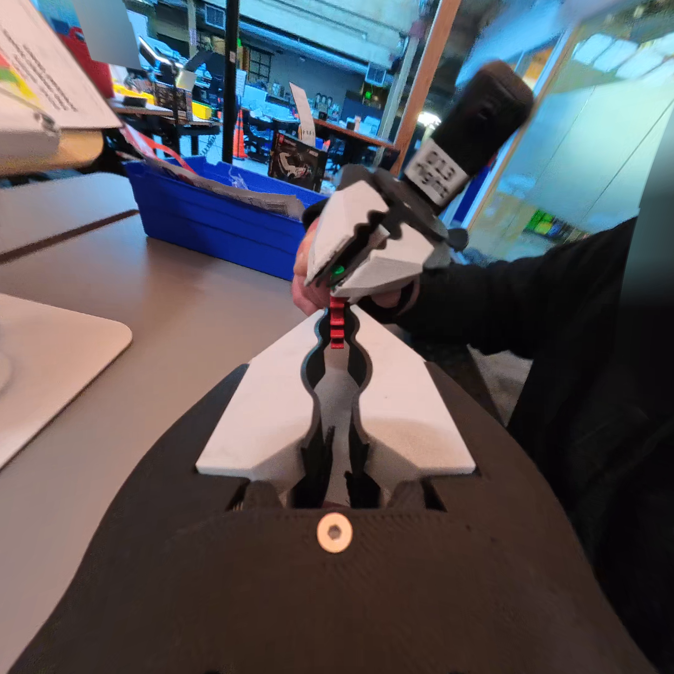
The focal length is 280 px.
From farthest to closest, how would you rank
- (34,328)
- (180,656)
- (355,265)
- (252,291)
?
(252,291) → (34,328) → (355,265) → (180,656)

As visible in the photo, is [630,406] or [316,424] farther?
[630,406]

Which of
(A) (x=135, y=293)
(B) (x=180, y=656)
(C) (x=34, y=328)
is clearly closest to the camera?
(B) (x=180, y=656)

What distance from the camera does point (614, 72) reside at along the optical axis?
2.560 meters

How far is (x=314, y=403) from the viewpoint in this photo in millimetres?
79

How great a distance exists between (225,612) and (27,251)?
0.507 metres

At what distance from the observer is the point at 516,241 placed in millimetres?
3428

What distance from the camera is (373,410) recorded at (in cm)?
7.8

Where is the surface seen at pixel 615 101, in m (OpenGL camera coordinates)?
(2.362, 1.999, -2.398)

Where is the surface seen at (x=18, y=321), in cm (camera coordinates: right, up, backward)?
(-30.0, 1.4, -26.6)

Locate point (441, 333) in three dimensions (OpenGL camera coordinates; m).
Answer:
(0.142, 0.005, -0.384)

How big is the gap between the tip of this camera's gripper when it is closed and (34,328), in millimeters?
307

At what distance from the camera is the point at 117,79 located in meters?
2.288

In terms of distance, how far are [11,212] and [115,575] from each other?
0.607 m

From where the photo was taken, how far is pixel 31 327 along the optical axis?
265 millimetres

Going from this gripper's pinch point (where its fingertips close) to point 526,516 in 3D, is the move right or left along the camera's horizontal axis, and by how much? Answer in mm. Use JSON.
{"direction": "right", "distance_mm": 37}

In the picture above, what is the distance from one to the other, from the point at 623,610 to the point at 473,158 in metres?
0.315

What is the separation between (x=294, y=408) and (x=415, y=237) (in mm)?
137

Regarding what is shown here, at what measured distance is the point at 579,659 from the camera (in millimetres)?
37

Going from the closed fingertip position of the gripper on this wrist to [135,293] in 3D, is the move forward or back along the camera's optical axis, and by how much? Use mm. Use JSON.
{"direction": "forward", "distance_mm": 195}

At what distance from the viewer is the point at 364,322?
116mm

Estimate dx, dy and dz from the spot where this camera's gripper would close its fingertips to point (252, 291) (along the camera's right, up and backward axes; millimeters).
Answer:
(-125, 51, -266)

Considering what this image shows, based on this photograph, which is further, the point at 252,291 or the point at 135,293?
the point at 252,291

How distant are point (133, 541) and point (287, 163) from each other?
201.6cm

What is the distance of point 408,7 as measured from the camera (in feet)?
16.326

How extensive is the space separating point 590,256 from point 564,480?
232 mm

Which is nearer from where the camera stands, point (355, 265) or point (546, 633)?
point (546, 633)
